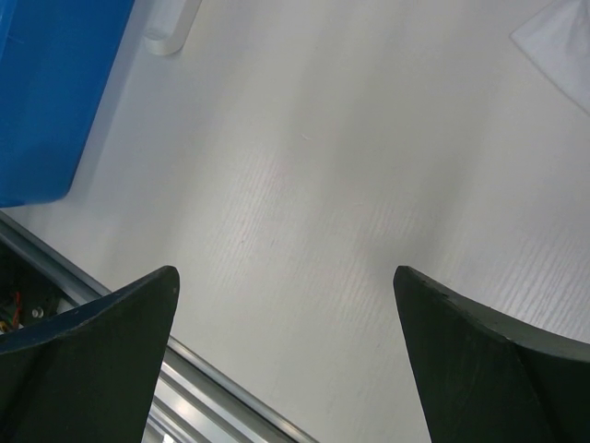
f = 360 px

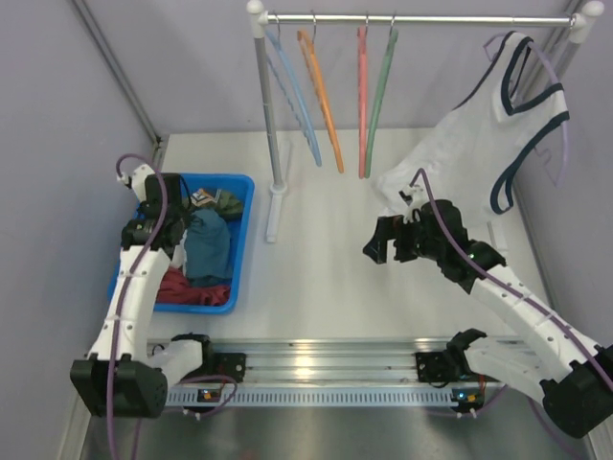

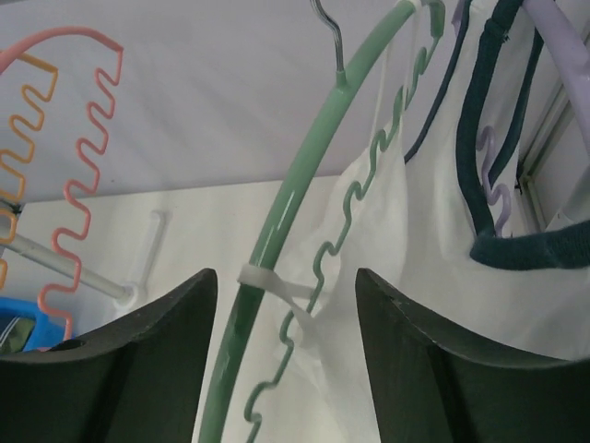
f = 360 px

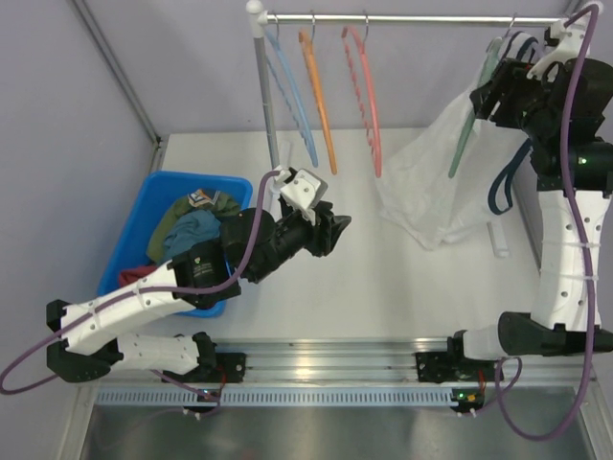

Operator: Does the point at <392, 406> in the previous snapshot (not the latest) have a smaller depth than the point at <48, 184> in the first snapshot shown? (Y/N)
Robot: Y
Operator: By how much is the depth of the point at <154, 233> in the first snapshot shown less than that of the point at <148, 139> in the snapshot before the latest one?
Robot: 29.4 centimeters
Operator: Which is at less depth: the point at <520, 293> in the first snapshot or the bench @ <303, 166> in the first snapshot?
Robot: the point at <520, 293> in the first snapshot
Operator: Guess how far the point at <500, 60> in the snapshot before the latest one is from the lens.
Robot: 21.9 centimeters
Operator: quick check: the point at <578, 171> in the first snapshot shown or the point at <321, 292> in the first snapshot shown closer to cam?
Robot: the point at <578, 171> in the first snapshot shown
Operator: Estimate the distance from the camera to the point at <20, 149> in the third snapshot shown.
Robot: 72.4 centimeters
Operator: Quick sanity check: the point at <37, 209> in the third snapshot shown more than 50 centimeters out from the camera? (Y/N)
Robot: Y
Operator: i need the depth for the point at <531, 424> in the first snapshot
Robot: 6.7 centimeters
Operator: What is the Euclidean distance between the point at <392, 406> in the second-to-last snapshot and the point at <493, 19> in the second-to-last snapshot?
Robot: 21.9 centimeters
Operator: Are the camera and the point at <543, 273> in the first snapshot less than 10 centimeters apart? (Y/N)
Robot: N
